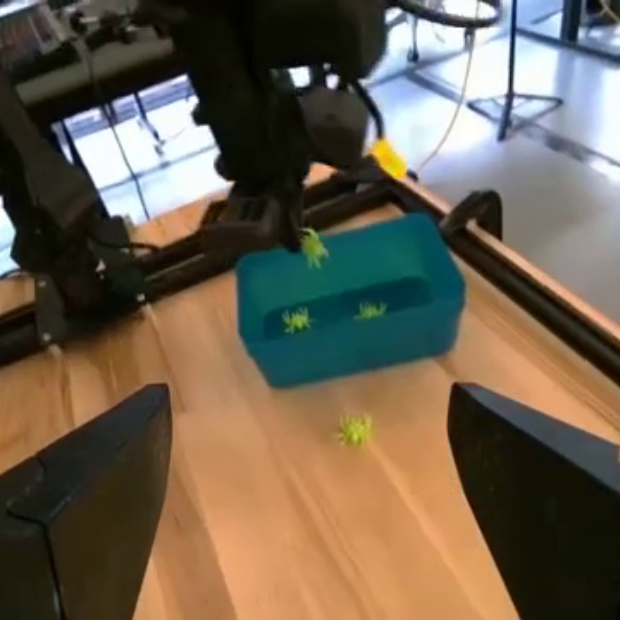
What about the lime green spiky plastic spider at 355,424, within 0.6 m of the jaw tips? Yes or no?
Yes.
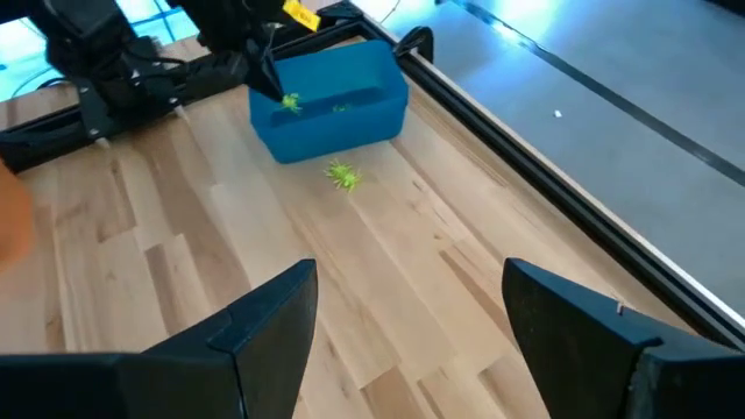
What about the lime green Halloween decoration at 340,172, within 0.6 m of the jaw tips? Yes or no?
Yes.
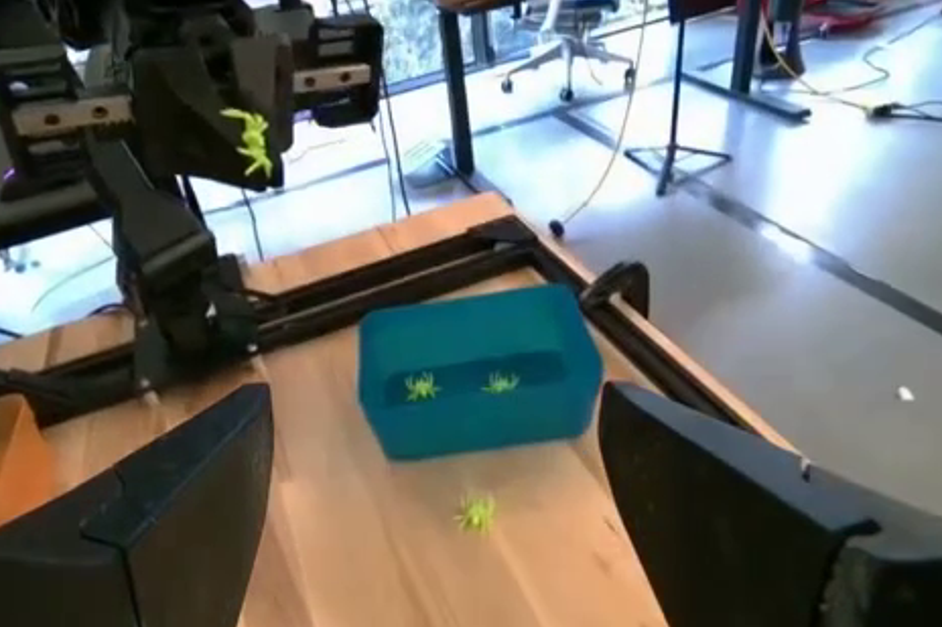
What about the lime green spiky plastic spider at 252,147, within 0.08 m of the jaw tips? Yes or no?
No.
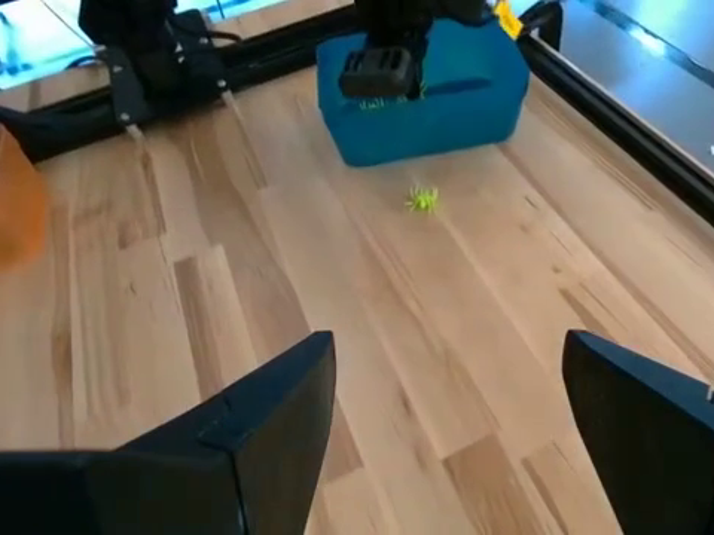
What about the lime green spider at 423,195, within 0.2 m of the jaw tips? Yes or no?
No.
